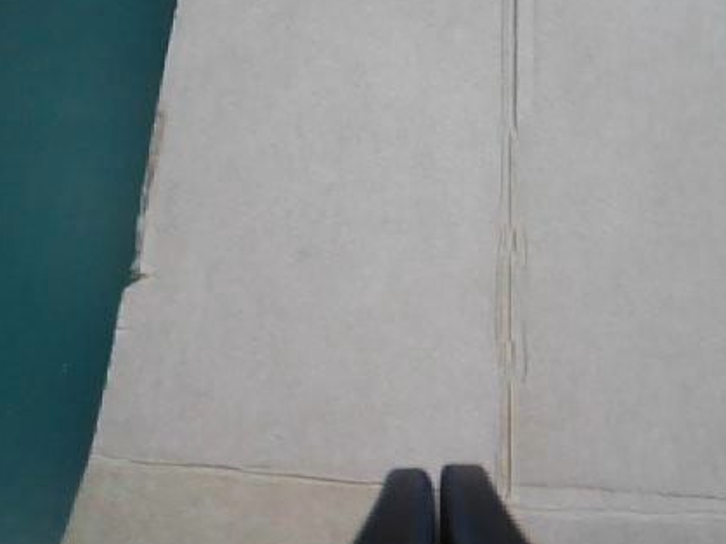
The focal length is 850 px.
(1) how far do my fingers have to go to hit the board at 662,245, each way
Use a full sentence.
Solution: Using the gripper's own axes, the move from the fingertips to the board at 662,245 is 66 millimetres to the right, 1 millimetre up and 133 millimetres forward.
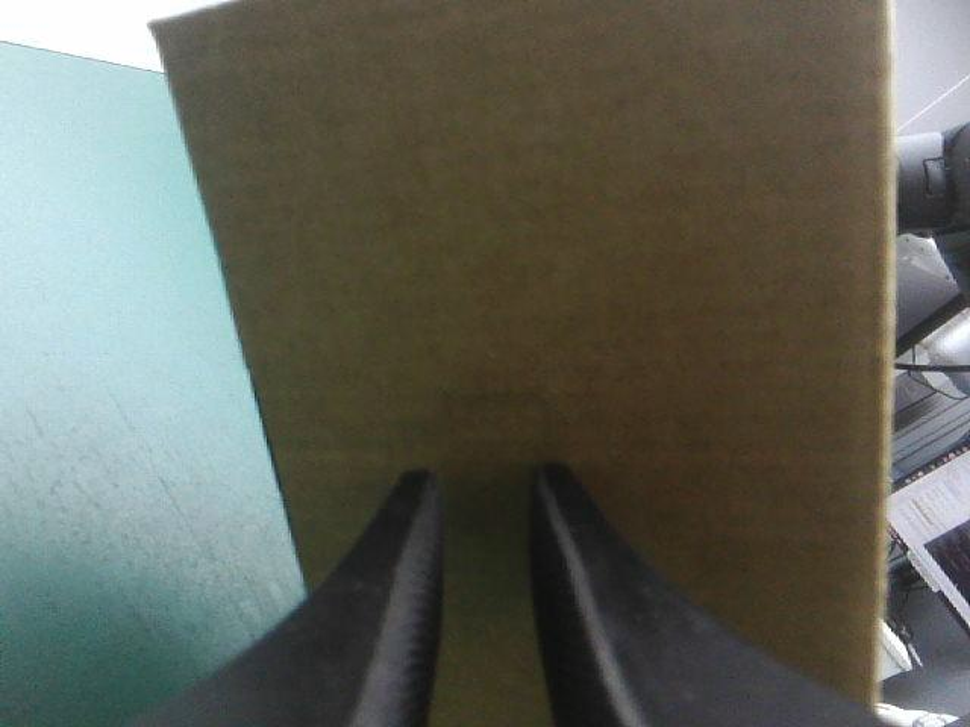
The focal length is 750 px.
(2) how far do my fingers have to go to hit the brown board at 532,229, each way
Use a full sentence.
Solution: Using the gripper's own axes, the move from the fingertips to the brown board is 7 millimetres to the right, 46 millimetres up and 9 millimetres forward.
